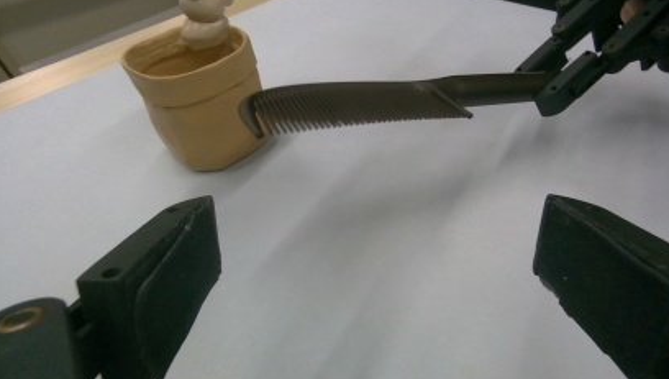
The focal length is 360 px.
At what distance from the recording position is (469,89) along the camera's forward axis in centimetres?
20.5

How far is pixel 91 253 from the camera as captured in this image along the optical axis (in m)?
0.21

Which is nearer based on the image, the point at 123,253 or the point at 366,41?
the point at 123,253

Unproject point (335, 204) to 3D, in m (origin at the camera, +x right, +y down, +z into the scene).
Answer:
(0.001, 0.010, 0.237)

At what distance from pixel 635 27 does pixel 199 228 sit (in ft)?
0.83

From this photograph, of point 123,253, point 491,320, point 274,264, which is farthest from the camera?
point 274,264

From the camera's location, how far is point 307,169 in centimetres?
25.9

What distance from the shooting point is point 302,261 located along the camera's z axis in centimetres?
20.8

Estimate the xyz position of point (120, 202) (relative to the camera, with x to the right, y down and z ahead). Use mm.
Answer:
(-143, 9, 238)

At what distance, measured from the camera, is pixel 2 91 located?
0.37m

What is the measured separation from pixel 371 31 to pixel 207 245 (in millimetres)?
386

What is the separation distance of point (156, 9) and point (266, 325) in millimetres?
1650

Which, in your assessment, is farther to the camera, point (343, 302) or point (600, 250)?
point (343, 302)

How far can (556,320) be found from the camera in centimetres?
18.3

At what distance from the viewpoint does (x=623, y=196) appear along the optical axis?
0.788 ft

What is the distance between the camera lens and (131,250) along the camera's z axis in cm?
6.6

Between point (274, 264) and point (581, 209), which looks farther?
point (274, 264)

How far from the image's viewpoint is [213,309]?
0.621ft

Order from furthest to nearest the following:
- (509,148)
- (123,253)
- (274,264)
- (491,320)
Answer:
(509,148) > (274,264) > (491,320) > (123,253)

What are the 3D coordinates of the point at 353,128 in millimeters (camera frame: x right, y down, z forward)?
(16, -50, 291)

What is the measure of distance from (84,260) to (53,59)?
4.719 ft

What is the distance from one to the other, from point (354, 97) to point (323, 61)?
0.665ft

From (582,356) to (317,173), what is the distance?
18.5 cm
